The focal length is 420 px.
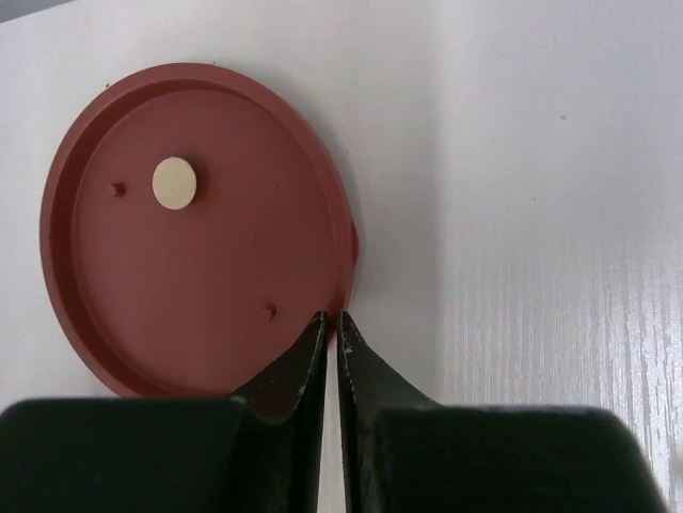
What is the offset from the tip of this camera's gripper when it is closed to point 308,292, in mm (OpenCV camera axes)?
(-8, -8, 5)

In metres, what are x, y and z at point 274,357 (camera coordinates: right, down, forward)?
(-0.026, 0.038, 0.161)

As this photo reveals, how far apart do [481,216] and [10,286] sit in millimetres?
237

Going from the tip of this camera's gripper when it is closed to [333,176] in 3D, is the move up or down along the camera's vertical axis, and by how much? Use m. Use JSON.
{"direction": "up", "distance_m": 0.048}

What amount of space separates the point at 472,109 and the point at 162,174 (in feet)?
0.388

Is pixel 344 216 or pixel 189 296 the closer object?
pixel 344 216

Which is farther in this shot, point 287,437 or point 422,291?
point 422,291

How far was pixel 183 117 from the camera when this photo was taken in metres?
0.166

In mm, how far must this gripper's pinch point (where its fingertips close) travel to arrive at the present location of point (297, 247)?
28

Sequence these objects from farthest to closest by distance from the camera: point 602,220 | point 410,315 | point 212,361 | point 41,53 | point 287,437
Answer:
point 41,53 > point 212,361 > point 410,315 > point 602,220 > point 287,437

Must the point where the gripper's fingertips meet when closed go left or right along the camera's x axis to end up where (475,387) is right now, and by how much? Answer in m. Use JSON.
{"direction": "right", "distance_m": 0.049}

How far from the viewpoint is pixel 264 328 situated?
0.162 m

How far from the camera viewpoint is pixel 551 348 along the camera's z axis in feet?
0.435

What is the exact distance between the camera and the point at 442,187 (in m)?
0.141

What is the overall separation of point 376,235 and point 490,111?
2.18 inches

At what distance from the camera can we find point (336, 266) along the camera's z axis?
144 millimetres

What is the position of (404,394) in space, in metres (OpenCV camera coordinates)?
(0.012, 0.025, 0.078)

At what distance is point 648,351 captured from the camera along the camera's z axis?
0.406 ft

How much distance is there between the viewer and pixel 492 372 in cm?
13.9

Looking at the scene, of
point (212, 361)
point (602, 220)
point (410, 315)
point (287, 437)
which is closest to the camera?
point (287, 437)

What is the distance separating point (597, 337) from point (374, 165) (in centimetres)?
9.1

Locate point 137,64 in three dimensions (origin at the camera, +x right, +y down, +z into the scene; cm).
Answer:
(-9.0, -8.6, 18.2)

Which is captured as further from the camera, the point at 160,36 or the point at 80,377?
the point at 80,377

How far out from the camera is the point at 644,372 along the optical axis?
0.408ft

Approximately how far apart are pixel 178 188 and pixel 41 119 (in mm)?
102

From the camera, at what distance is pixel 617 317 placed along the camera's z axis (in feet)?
0.413
